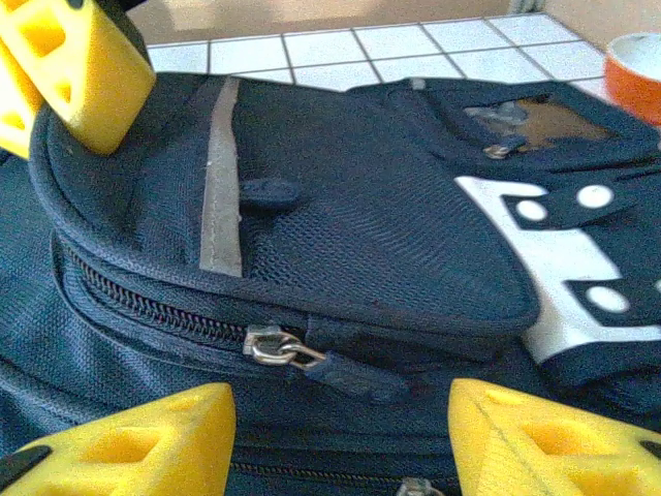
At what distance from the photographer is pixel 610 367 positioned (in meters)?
0.137

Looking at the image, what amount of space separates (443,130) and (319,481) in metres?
0.218

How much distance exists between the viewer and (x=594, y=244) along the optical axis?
0.631 ft

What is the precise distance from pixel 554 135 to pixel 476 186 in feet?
0.325

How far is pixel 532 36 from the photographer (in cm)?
55.7

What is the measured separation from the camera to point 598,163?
9.56 inches

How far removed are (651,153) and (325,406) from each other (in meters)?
0.260

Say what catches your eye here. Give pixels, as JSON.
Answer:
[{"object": "bag", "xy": [360, 207]}]

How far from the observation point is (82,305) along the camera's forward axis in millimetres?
99

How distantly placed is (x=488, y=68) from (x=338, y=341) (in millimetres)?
506

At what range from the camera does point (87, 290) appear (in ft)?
0.320

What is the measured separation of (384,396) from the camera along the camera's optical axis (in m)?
0.108

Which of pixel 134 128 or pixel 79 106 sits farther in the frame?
pixel 134 128

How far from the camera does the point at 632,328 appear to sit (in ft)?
0.493

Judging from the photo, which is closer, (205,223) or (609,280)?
(205,223)

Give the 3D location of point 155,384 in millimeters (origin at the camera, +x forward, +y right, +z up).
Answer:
(100, -43, -33)

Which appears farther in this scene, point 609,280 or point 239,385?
point 609,280

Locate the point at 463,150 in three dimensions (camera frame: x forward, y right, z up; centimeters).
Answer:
(24.3, 7.9, 6.1)
